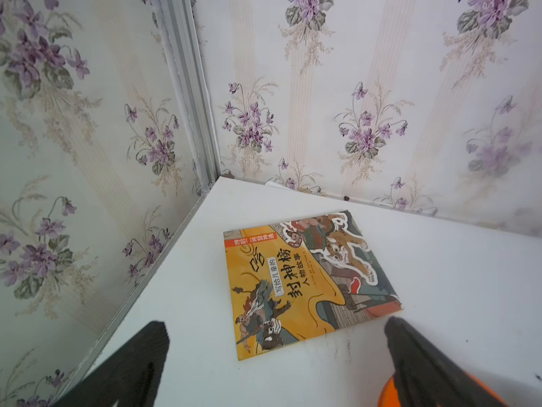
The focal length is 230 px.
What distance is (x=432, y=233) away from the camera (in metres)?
0.404

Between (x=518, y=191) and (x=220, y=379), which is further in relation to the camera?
(x=518, y=191)

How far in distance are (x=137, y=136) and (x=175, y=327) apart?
0.876ft

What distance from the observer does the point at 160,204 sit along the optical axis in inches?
16.95

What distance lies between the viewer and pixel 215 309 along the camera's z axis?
322mm

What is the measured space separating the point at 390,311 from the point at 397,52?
0.350 metres

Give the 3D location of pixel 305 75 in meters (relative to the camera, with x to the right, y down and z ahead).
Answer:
(0.059, -0.206, 0.387)

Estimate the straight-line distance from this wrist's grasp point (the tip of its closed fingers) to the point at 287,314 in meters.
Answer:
0.231

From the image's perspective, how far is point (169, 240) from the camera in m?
0.469

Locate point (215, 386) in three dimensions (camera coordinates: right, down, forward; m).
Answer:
(-0.062, 0.194, 0.263)

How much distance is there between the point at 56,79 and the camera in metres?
0.246

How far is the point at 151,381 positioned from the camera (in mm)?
87

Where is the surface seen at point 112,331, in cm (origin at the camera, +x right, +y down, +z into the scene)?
(-23.3, 17.7, 34.6)

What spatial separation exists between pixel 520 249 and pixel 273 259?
16.47 inches

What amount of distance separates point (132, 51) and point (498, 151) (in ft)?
1.907

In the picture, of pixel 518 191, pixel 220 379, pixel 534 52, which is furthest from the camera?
pixel 518 191

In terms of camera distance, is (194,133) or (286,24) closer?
(286,24)

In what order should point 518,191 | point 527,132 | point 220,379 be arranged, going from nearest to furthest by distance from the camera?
point 220,379, point 527,132, point 518,191

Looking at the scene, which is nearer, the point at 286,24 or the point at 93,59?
the point at 93,59

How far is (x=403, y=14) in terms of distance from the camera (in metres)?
0.305

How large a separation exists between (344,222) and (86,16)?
1.421ft

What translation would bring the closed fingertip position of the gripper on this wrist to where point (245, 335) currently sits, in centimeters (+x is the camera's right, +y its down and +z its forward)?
(-3.4, 10.7, 19.7)

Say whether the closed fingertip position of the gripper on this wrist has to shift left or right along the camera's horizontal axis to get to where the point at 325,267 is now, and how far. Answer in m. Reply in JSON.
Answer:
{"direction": "right", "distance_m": 0.081}

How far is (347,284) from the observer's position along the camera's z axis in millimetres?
332

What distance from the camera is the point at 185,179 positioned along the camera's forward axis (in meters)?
0.491

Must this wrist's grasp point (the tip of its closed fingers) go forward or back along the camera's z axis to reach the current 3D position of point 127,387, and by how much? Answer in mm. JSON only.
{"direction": "back", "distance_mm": 21}

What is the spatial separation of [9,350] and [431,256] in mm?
557
